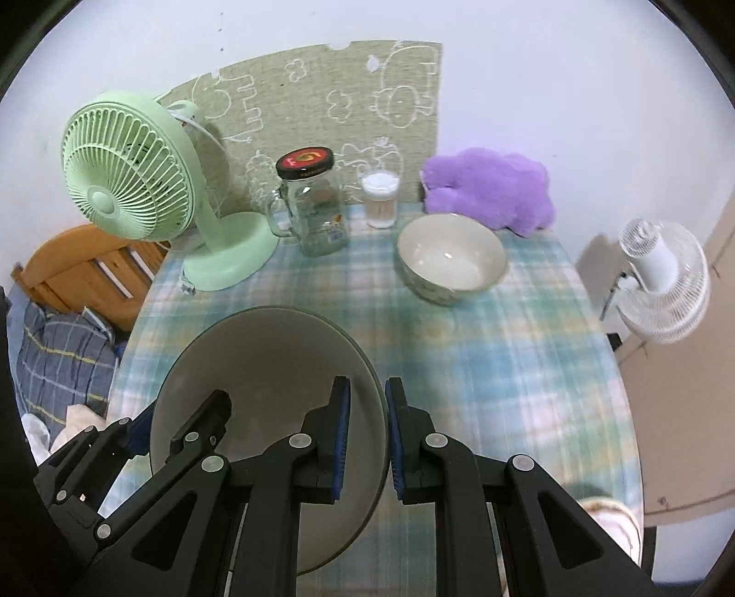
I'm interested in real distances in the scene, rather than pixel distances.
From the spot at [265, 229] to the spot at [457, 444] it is 0.42 m.
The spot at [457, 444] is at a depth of 0.08 m.
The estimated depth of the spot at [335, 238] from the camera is 0.37 m.
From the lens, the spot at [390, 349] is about 0.30 m away.
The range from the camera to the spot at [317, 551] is 0.08 m.
